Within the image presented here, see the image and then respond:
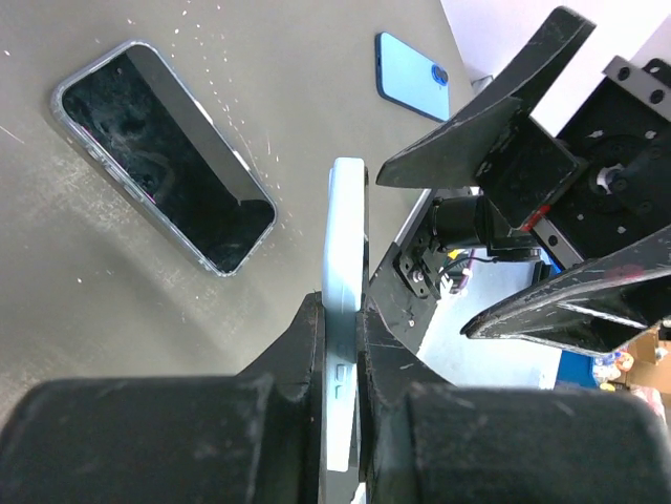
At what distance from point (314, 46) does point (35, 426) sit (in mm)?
392

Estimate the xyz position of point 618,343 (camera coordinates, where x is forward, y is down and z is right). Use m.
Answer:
(0.185, 0.042, 0.127)

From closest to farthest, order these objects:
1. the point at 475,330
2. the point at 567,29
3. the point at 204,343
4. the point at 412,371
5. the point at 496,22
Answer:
the point at 412,371 → the point at 475,330 → the point at 567,29 → the point at 204,343 → the point at 496,22

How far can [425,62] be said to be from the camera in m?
0.503

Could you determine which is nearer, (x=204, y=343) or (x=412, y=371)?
(x=412, y=371)

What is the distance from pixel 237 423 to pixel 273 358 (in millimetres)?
58

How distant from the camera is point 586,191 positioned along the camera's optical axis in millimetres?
210

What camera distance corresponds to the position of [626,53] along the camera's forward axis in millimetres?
542

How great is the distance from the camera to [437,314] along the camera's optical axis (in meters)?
0.515

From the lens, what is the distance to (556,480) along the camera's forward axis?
2.9cm

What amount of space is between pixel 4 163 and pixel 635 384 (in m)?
4.395

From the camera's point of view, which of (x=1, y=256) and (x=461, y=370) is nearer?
(x=1, y=256)

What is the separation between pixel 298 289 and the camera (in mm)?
349

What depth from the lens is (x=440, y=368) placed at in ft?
1.703

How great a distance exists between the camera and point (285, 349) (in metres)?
0.094

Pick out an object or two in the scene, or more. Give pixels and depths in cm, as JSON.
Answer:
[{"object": "flat-lying phone", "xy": [163, 152], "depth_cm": 25.7}]

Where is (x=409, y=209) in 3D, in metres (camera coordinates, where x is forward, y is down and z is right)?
(0.478, -0.050, 0.080)

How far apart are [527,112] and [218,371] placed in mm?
256
